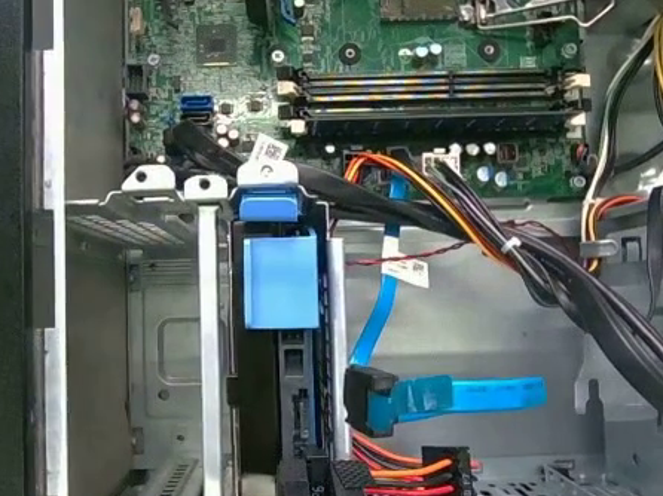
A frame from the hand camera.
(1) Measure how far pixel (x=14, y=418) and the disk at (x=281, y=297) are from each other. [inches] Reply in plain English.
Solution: A straight line from pixel (x=14, y=418) to the disk at (x=281, y=297) would be 3.1 in long.
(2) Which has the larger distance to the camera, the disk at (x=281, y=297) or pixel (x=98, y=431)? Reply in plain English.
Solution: Of the disk at (x=281, y=297) and pixel (x=98, y=431), the one with the larger depth is pixel (x=98, y=431).
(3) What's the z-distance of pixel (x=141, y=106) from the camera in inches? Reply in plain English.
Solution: The camera sees pixel (x=141, y=106) at a depth of 12.3 in.
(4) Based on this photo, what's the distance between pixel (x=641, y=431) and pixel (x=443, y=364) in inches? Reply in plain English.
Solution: Measured point to point, pixel (x=641, y=431) and pixel (x=443, y=364) are 3.9 in apart.
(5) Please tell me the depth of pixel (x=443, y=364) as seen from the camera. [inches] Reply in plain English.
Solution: The camera's distance to pixel (x=443, y=364) comes out to 13.2 in.
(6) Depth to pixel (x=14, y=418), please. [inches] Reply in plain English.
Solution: As far as I can tell, pixel (x=14, y=418) is 5.8 in from the camera.
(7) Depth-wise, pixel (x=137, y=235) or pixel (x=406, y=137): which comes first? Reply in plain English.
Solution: Looking at pixel (x=137, y=235) and pixel (x=406, y=137), the camera sits closer to pixel (x=137, y=235).
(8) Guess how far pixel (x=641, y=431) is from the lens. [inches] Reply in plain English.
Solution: From the viewpoint of this photo, pixel (x=641, y=431) is 11.7 in away.
